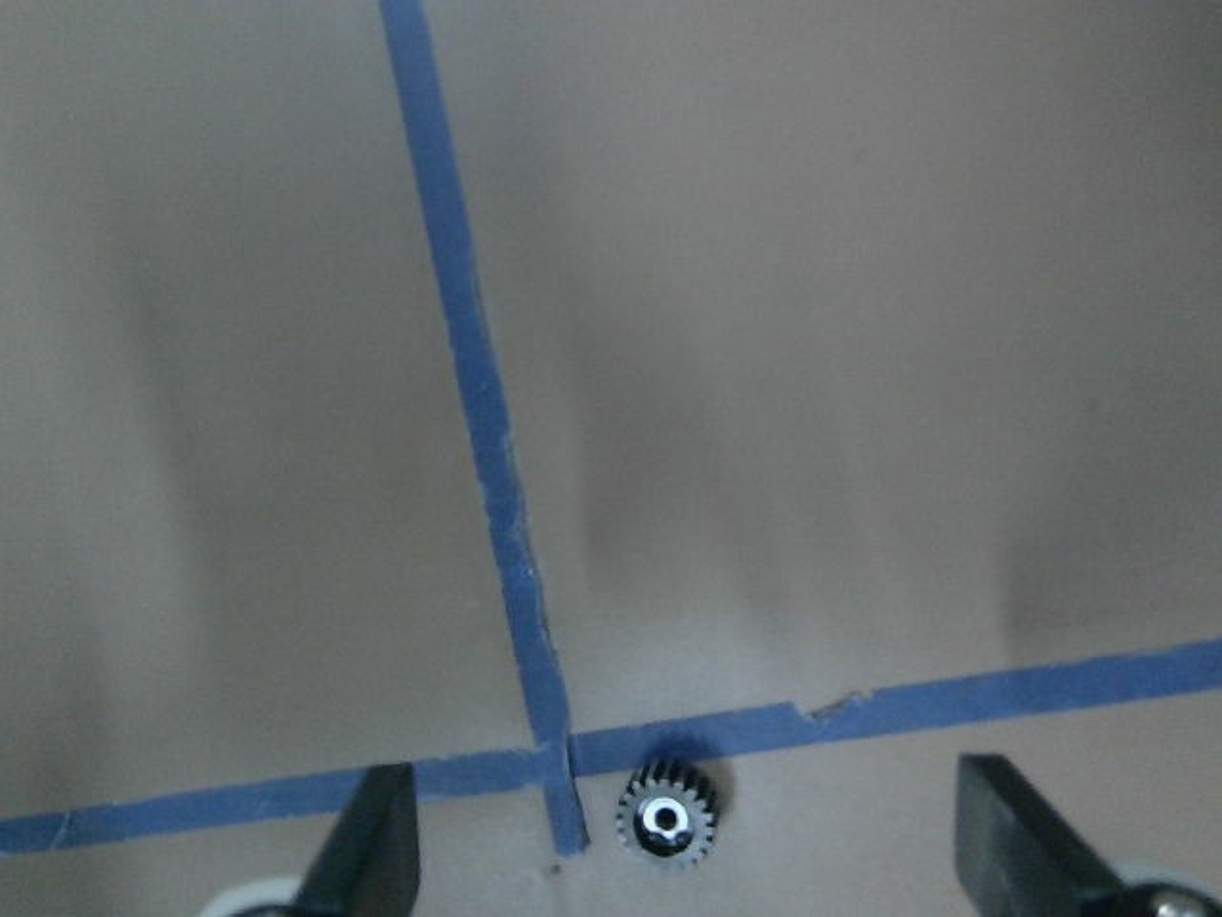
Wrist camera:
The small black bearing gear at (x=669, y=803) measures 2.4 centimeters across.
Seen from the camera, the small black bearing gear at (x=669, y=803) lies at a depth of 22.0 centimeters.
